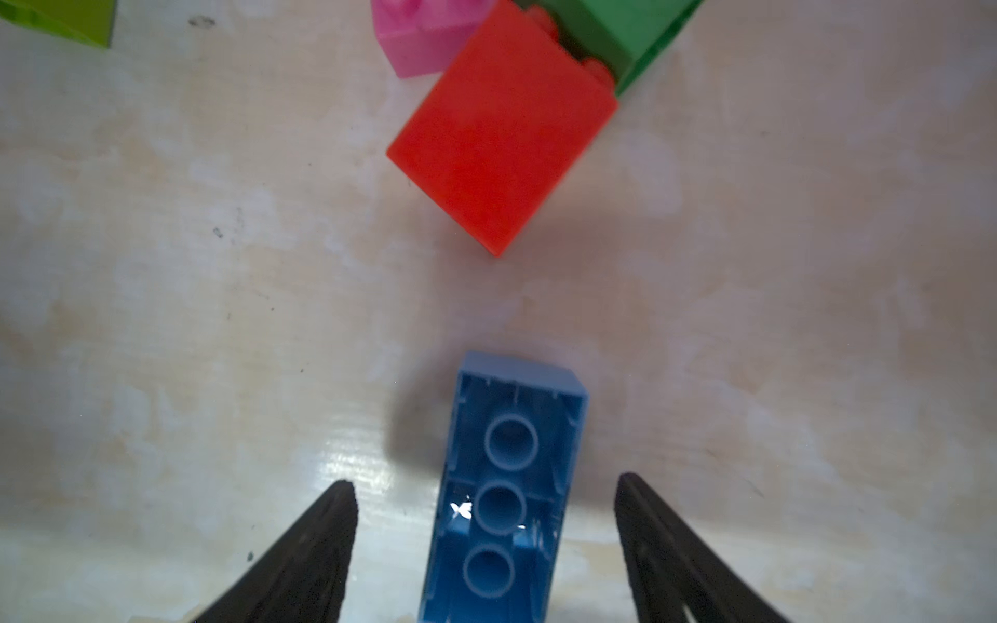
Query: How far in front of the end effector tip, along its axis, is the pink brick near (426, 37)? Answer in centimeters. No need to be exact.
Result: 4 cm ahead.
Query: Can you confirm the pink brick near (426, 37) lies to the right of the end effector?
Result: no
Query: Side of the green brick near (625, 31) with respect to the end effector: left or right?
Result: The answer is right.
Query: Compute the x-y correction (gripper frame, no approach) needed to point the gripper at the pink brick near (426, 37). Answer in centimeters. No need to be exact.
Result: Move the gripper 2 cm left and 10 cm up.
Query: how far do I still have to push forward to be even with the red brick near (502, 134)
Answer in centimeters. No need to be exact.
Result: Looks like 2 cm.
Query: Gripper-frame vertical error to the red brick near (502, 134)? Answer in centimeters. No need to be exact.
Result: For the arm to point straight at the red brick near (502, 134), its up/down shift in gripper coordinates is 8 cm up.
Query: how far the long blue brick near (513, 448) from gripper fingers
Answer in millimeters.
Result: approx 16 mm
